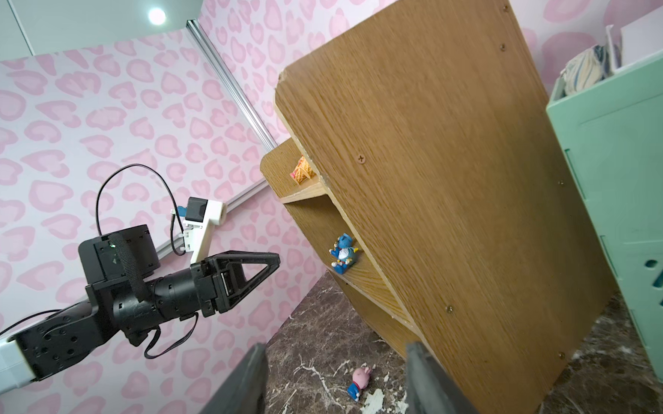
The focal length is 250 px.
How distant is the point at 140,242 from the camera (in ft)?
1.07

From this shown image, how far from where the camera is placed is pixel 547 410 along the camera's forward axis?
260 mm

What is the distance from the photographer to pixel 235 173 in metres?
0.89

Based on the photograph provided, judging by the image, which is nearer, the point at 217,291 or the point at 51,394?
the point at 217,291

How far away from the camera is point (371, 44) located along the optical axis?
0.20 meters

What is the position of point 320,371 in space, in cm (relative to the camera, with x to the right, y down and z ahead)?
(-2.2, 32.3, 52.3)

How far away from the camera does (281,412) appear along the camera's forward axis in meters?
0.49

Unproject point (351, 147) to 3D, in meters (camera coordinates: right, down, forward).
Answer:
(0.015, -0.041, 0.188)

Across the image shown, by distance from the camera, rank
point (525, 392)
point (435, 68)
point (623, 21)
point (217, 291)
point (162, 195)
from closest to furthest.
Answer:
point (435, 68)
point (525, 392)
point (217, 291)
point (623, 21)
point (162, 195)

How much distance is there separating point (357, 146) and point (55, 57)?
0.94 m

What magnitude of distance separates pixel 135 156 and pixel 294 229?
529 millimetres

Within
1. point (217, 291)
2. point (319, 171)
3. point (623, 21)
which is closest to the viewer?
point (319, 171)

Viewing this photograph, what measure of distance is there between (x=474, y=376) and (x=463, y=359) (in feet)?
0.07

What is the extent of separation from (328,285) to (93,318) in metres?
0.62

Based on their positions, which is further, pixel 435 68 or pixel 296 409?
pixel 296 409

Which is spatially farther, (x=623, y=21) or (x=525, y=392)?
(x=623, y=21)

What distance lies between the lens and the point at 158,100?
31.18 inches

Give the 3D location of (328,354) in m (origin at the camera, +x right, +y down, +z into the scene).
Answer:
(-0.007, 0.307, 0.554)

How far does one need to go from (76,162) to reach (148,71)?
33.2 cm

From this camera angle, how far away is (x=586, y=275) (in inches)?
11.39

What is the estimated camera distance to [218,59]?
0.90 metres

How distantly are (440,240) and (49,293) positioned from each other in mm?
826

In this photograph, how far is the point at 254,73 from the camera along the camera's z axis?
33.81 inches
